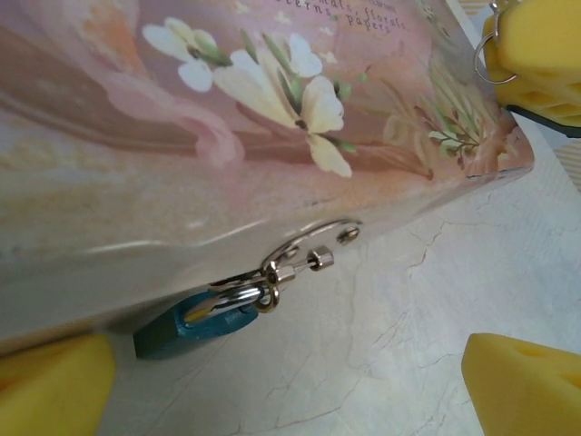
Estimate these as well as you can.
the padlock at [193, 323] distance from viewpoint (centimeters): 9
the spot at pixel [85, 339] range from camera (centimeters): 9
relative depth the spot at pixel [543, 185] wrt the spot at pixel [167, 315] (centimeters): 32
the spot at pixel [574, 193] distance from lens (centimeters): 48
